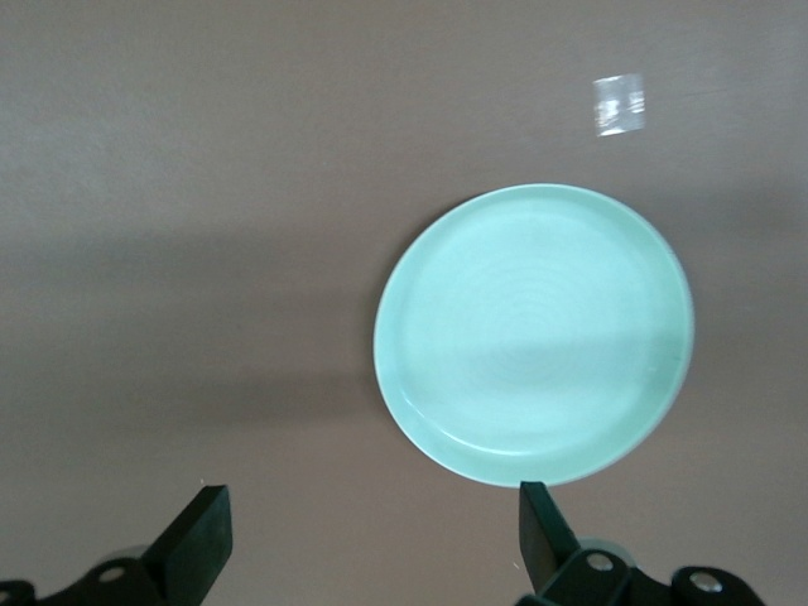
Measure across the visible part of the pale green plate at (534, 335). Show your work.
True span ≈ 19.4 cm
Edge pixels: (375, 335), (692, 335)
Span in pixels = 692 − 375 = 317 px
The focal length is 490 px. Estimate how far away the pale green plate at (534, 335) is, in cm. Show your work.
Distance = focal length × true span / span in pixels = 490 × 19.4 / 317 = 30.0 cm
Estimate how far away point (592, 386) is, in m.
0.311
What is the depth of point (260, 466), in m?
0.324
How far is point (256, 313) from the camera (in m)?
0.298
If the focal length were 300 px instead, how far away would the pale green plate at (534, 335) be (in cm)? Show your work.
Distance = focal length × true span / span in pixels = 300 × 19.4 / 317 = 18.4 cm
